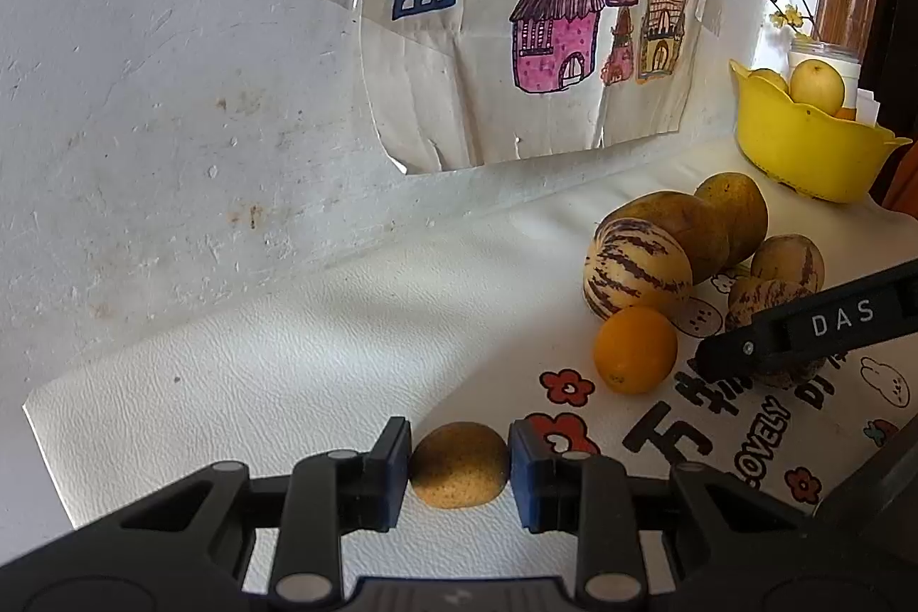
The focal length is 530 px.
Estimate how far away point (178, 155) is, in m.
0.175
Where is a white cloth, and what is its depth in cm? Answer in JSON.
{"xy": [439, 329], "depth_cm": 22.4}
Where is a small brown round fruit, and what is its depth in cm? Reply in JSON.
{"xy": [459, 467], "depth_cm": 13.5}
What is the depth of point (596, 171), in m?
0.380
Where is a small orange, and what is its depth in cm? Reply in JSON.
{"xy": [637, 341], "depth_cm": 19.5}
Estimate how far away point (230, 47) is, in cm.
16.7
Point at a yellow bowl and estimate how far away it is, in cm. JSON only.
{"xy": [830, 159], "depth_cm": 40.0}
